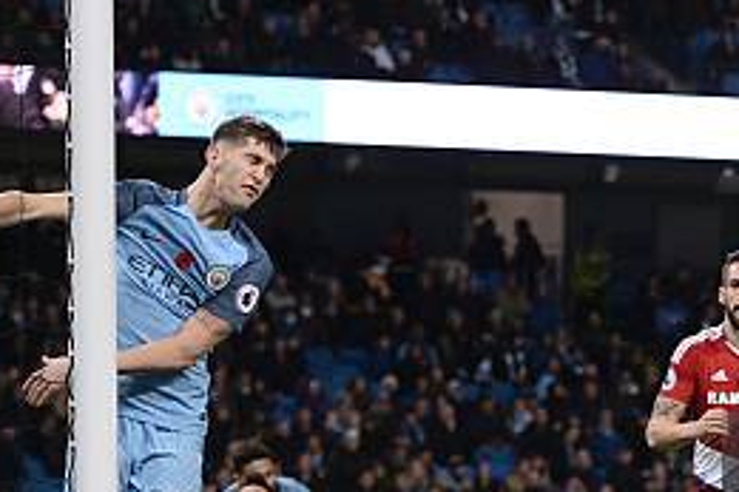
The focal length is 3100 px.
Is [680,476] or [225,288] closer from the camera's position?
[225,288]

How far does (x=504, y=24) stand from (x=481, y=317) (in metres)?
3.61

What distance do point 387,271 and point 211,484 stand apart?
754 cm

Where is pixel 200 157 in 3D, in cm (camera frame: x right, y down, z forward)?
(-206, -108, 3823)

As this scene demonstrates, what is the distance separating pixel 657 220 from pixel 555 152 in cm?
766

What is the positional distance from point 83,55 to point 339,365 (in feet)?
86.4

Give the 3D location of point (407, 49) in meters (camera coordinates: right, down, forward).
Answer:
(0.45, -2.27, 36.06)

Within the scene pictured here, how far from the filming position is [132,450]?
11.6 m

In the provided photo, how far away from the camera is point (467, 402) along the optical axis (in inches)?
1417

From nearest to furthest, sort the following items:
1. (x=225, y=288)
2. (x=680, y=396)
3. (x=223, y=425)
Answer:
(x=225, y=288), (x=680, y=396), (x=223, y=425)

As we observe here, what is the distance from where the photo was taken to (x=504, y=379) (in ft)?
123

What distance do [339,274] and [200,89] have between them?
200 inches

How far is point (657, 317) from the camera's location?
39400 millimetres

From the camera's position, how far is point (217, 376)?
3362cm

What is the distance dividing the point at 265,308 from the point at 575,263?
6486 millimetres

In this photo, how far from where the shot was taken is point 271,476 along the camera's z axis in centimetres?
1512

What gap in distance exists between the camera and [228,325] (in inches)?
458

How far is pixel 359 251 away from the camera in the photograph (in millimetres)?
41127

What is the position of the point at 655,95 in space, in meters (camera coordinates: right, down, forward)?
(3.41, -1.80, 37.03)

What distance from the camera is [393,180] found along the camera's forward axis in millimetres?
42088

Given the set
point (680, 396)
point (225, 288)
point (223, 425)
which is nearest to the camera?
point (225, 288)

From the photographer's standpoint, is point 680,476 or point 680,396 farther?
point 680,476
